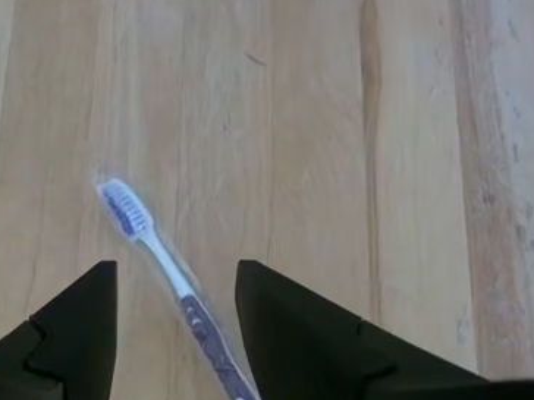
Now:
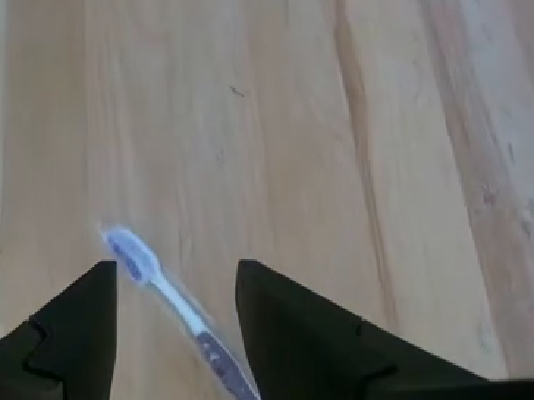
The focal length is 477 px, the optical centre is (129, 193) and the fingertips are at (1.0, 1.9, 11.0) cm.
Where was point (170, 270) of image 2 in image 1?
[163, 231]
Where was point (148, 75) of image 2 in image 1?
[164, 28]
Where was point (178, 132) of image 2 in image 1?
[187, 92]
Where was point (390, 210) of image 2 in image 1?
[390, 198]
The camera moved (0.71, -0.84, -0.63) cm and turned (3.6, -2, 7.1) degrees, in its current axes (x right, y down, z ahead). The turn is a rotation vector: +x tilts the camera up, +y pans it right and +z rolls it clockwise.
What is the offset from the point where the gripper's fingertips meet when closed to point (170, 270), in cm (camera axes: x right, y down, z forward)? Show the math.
In image 1: (163, 231)
Lens distortion: small
Without the rotation = (163, 231) rotated by (-3.6, 2, -7.1) degrees = (186, 256)
Shift in x = 186 − 170 = 16 px
Pixels from centre = 186 − 129 = 57 px
Depth = (focal length × move right − pixels from centre × move ahead) ÷ shift = (477 × 0.71 − 57 × (-0.63)) ÷ 16 = (338.67 − (-35.91)) ÷ 16 = 374.58 ÷ 16 = 23.4 cm
Right of the camera = (x − centre x) × depth ÷ focal length = (170 − 129) × 23.4 ÷ 477 = 2.0 cm
Down from the camera = (y − centre y) × depth ÷ focal length = (270 − 193) × 23.4 ÷ 477 = 3.8 cm
From the fingertips = (right, down, depth) − fingertips = (2.0, 3.8, 23.4) − (1.0, 1.9, 11.0) = (1.0, 1.9, 12.4) cm
Between the fingers? no
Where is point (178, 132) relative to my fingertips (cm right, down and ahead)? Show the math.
In image 1: (187, 92)
Lens distortion: small
Without the rotation = (187, 92) rotated by (-3.6, 2, -7.1) degrees = (192, 115)
Shift in y = 115 − 132 = -17 px
Pixels from centre = 115 − 193 = -78 px
Depth = (focal length × move down − pixels from centre × move ahead) ÷ shift = (477 × (-0.84) − (-78) × (-0.63)) ÷ (-17) = (-400.68 − 49.14) ÷ (-17) = -449.82 ÷ (-17) = 26.5 cm
Right of the camera = (x − centre x) × depth ÷ focal length = (178 − 129) × 26.5 ÷ 477 = 2.7 cm
Down from the camera = (y − centre y) × depth ÷ focal length = (132 − 193) × 26.5 ÷ 477 = -3.4 cm
From the fingertips = (right, down, depth) − fingertips = (2.7, -3.4, 26.5) − (1.0, 1.9, 11.0) = (1.7, -5.3, 15.5) cm
Between the fingers? no
